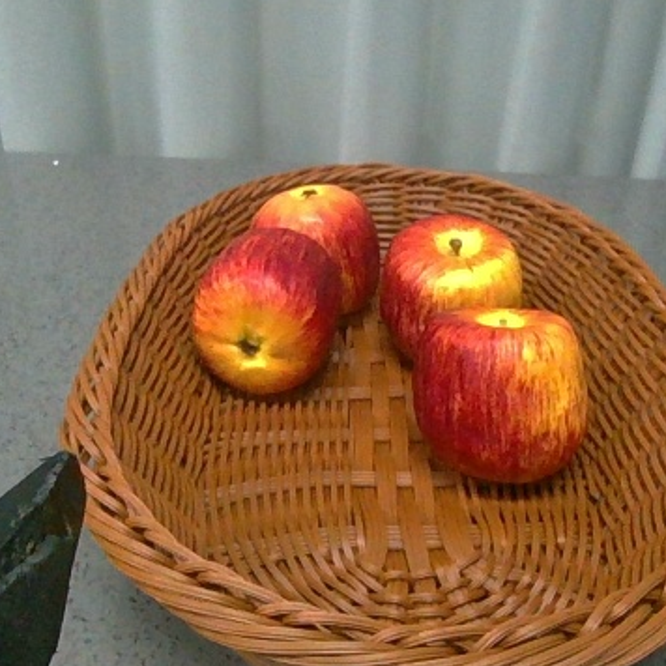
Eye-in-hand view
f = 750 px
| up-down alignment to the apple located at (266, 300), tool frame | Down 8 cm. |
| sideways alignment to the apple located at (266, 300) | Left 3 cm. |
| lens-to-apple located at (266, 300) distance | 31 cm. |
